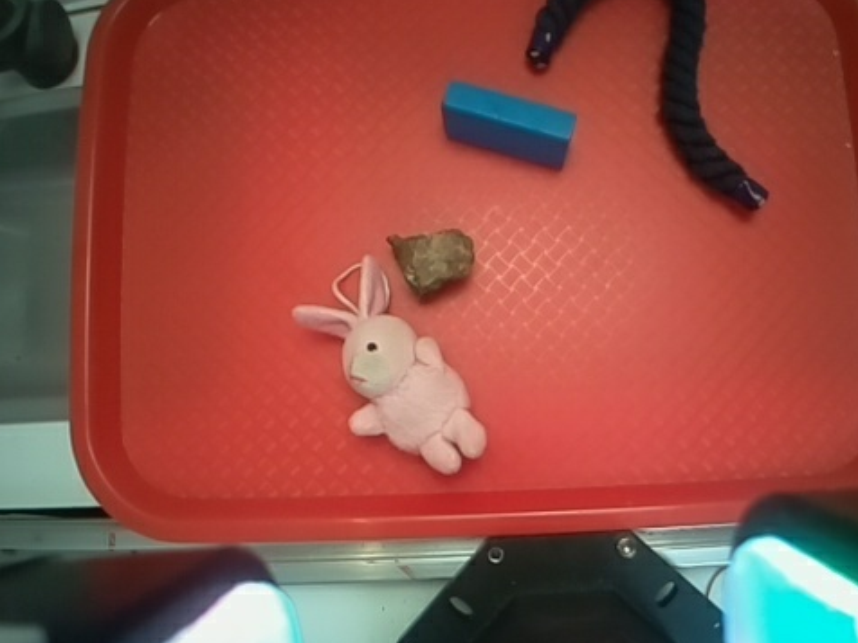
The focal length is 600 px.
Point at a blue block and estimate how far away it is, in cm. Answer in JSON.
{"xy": [509, 123], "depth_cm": 26.3}
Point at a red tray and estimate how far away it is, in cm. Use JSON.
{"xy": [837, 366], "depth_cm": 28.6}
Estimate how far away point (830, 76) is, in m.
0.295
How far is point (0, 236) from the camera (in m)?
0.284
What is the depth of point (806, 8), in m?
0.297
